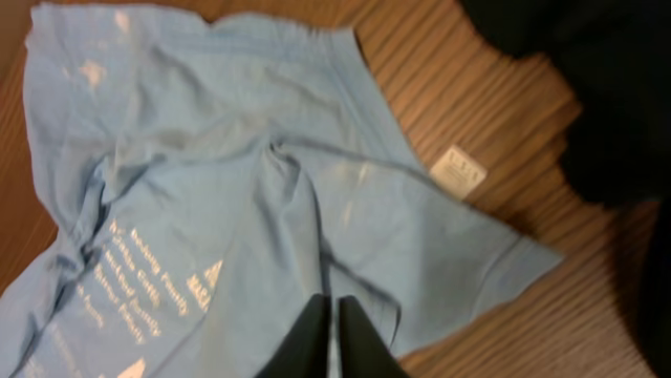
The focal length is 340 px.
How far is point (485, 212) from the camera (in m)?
0.20
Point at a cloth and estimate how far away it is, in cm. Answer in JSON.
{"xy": [241, 197], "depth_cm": 25.1}
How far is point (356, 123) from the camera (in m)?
0.22
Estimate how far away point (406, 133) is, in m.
0.21
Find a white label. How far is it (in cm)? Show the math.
Location: (457, 172)
Edge pixels: (441, 156), (473, 188)
Span in the image = √((473 − 441)² + (188 − 156)²) = 45 px
True span ≈ 2.6 cm
Depth = focal length × true span ÷ span in the image = 340 × 2.6 ÷ 45 = 19.6 cm
